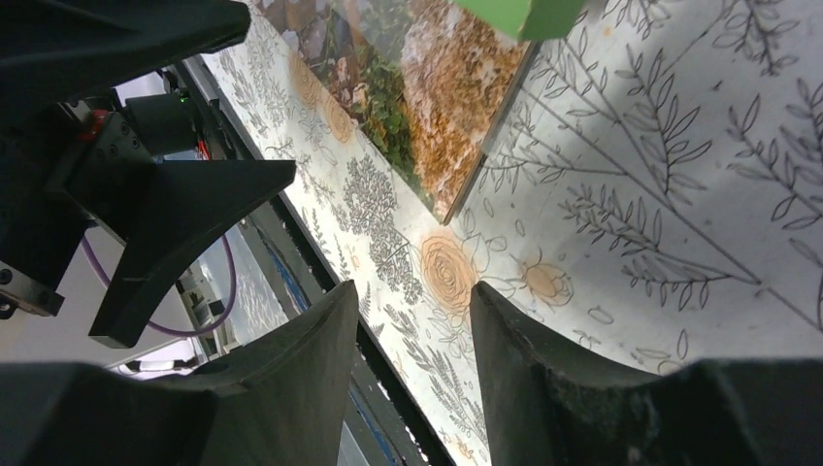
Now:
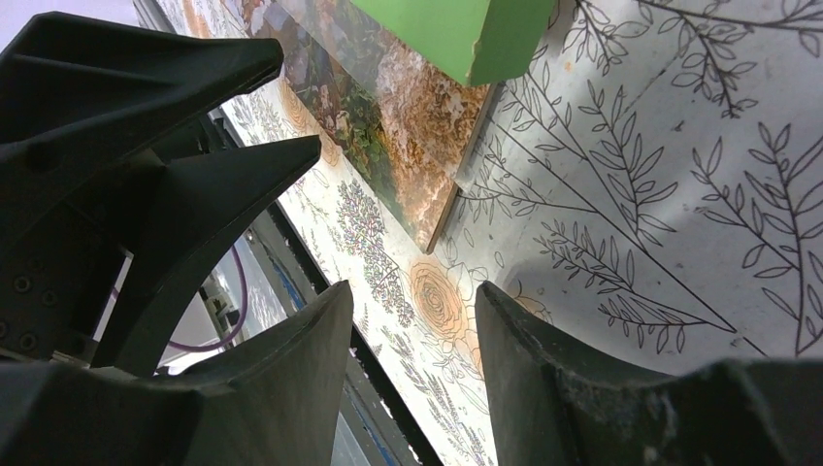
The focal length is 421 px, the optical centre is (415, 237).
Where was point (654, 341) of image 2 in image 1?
[677, 298]
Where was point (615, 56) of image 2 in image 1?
[657, 20]
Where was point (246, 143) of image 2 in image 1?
[245, 123]
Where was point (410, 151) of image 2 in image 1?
[433, 121]
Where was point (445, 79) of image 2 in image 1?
[479, 46]
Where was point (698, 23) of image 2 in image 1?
out of view
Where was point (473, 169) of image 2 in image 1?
[498, 138]
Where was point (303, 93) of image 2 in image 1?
[318, 67]
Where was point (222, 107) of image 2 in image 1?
[220, 86]
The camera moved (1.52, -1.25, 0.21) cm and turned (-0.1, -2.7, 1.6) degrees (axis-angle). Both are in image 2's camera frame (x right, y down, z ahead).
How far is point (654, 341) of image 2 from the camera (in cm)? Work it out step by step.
Match in image 1: (677, 298)
Lens distortion: small
Without the rotation = (677, 298) rotated by (0.1, 2.7, -1.6) degrees = (707, 291)
Disparity in x = 707 - 654 = 53 px
Pixels from centre = 707 - 415 = 292 px
Depth = (focal length · move right - pixels from centre · move ahead) / disparity = (421 · 1.52 - 292 · 0.21) / 53 = (639.92 - 61.32) / 53 = 578.6 / 53 = 10.9 cm
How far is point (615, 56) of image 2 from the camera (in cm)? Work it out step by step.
Match in image 1: (657, 20)
Lens distortion: small
Without the rotation = (657, 20) rotated by (0.1, 2.7, -1.6) degrees = (678, 6)
Disparity in x = 678 - 615 = 63 px
Pixels from centre = 678 - 415 = 263 px
Depth = (focal length · move right - pixels from centre · move ahead) / disparity = (421 · 1.52 - 263 · 0.21) / 63 = (639.92 - 55.23) / 63 = 584.69 / 63 = 9.3 cm
